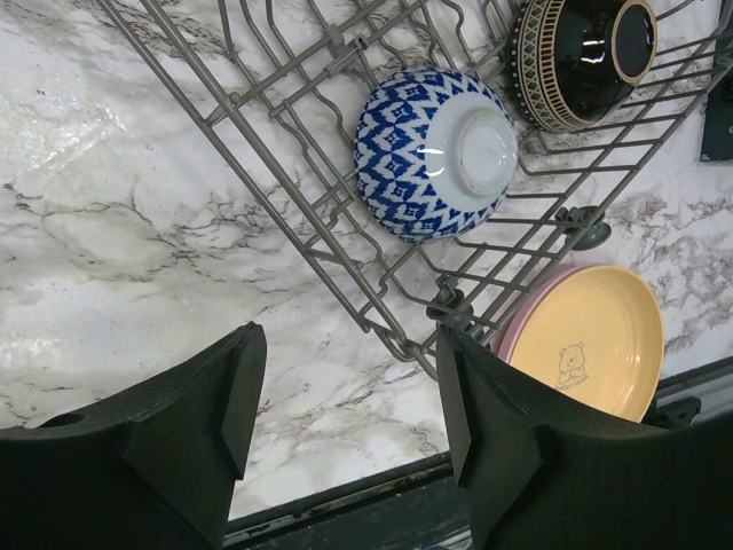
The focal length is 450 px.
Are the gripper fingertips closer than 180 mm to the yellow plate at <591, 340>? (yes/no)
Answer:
No.
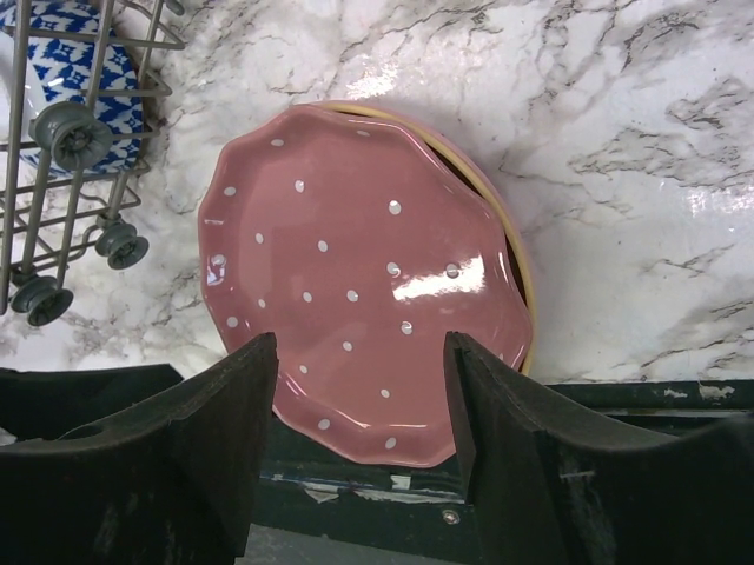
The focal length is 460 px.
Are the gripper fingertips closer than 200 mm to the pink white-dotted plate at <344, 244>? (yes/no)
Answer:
Yes.
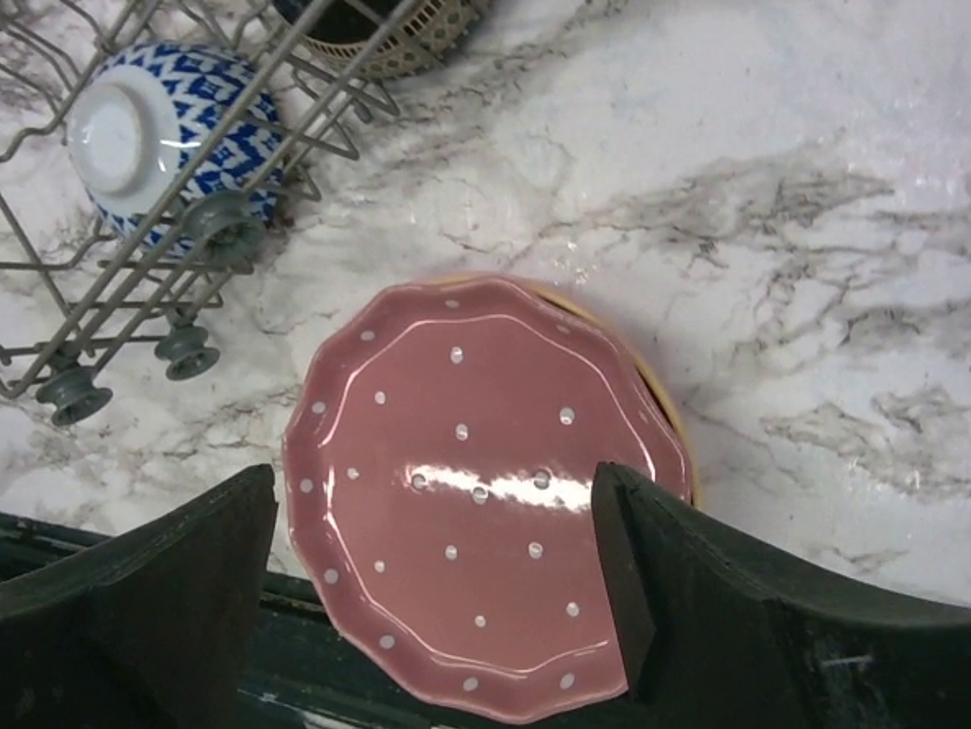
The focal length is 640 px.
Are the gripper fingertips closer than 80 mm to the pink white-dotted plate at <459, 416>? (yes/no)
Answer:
No.
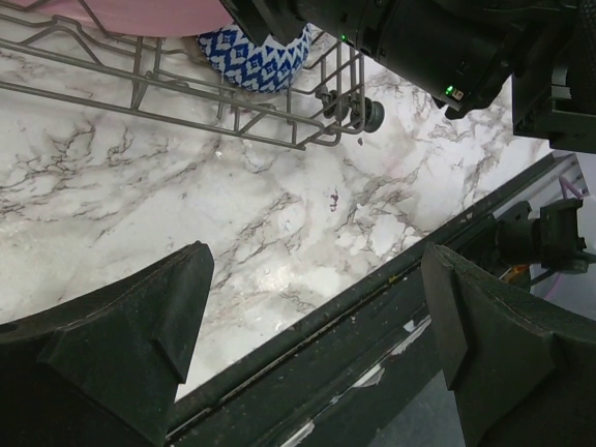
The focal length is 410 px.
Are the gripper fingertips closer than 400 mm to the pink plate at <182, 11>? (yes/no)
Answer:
Yes.
